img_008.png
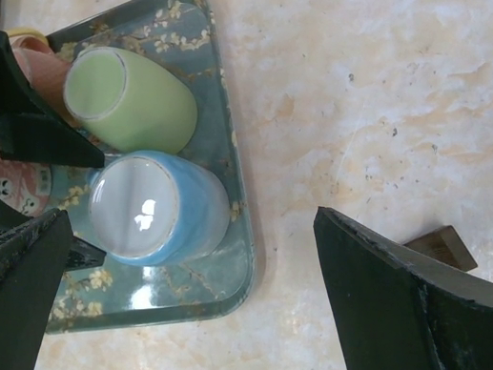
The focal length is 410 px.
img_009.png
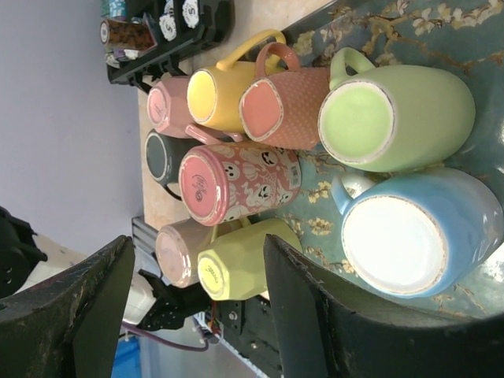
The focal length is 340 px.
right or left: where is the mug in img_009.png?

Right.

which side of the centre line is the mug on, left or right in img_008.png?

Left.

